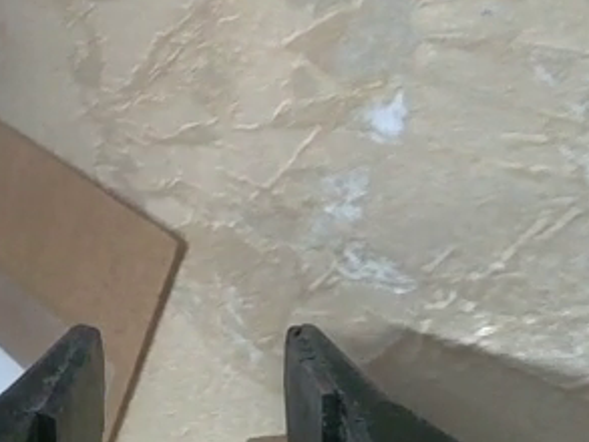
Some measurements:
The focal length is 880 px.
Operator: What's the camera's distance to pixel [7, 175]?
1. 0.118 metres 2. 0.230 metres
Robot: 2. 0.230 metres
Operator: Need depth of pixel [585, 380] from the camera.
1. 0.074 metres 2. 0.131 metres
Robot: 2. 0.131 metres
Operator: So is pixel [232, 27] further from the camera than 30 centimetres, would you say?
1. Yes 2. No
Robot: 2. No
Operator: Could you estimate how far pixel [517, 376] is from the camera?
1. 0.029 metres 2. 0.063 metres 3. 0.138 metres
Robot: 3. 0.138 metres
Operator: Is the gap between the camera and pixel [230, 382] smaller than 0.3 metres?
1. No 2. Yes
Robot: 2. Yes
